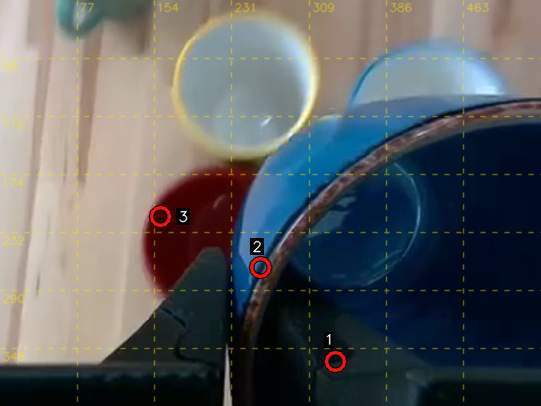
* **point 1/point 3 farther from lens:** Point 3
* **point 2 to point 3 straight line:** 0.204 m
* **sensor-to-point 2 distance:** 0.078 m
